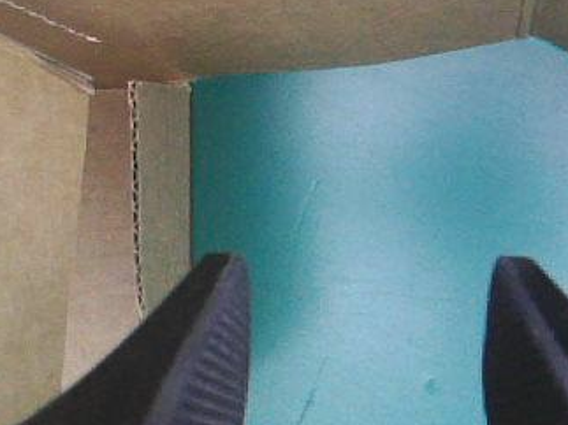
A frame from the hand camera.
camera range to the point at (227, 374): 4.3 inches.
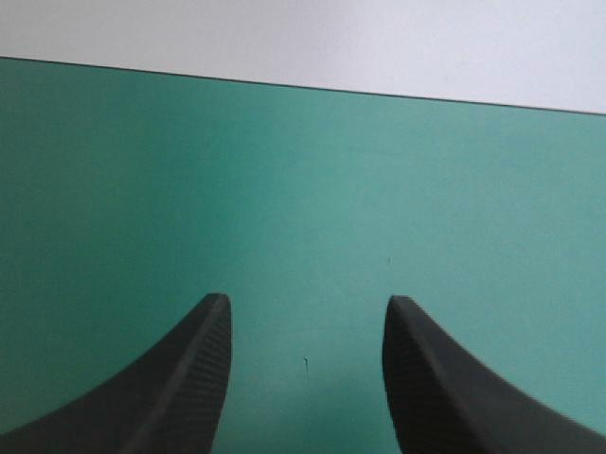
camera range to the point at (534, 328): 11.8 inches.
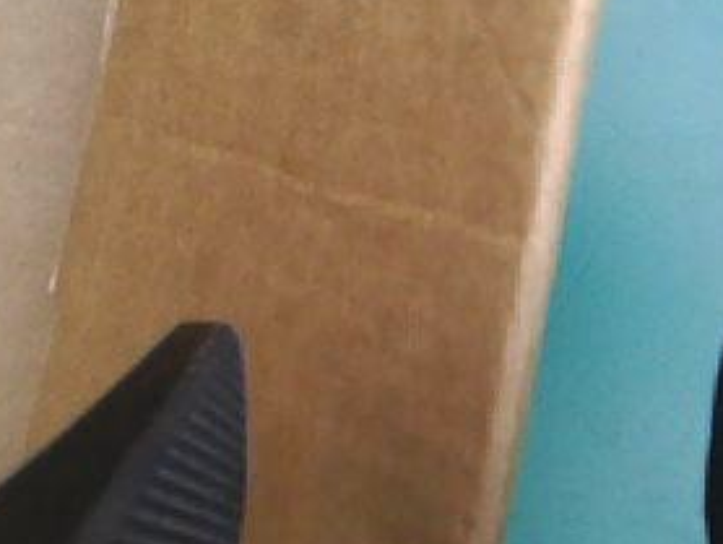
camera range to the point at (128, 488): 3.7 inches.
